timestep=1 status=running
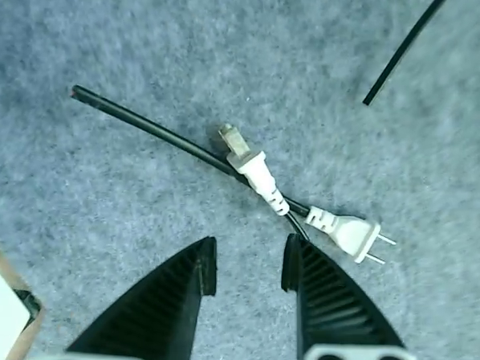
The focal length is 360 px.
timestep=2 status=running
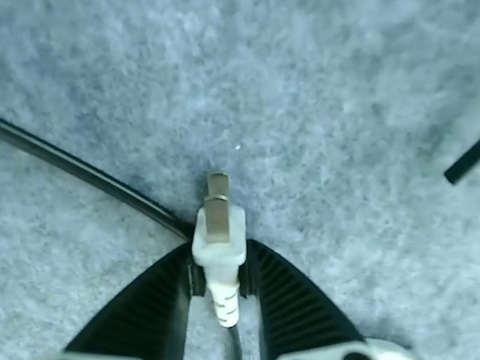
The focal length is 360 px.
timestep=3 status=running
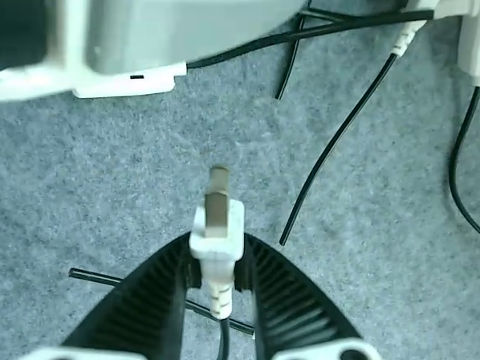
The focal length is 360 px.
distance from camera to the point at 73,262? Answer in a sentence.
I'd estimate 0.224m.
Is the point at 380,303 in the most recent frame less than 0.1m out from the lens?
no
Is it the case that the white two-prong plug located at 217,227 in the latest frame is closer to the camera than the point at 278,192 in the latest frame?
yes
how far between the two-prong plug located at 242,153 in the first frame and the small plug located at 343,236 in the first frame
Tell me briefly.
Somewhere around 0.076m.
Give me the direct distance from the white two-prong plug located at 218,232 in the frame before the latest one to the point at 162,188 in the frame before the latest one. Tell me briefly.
Best guess: 0.031m.
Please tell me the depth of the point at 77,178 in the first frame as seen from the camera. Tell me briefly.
0.178m, roughly.
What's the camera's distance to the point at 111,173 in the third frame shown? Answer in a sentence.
I'd say 0.213m.
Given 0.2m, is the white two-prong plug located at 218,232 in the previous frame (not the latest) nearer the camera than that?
yes
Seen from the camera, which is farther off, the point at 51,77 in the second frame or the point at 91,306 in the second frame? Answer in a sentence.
The point at 91,306 in the second frame is more distant.
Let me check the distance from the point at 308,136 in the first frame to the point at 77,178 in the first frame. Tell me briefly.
~0.116m
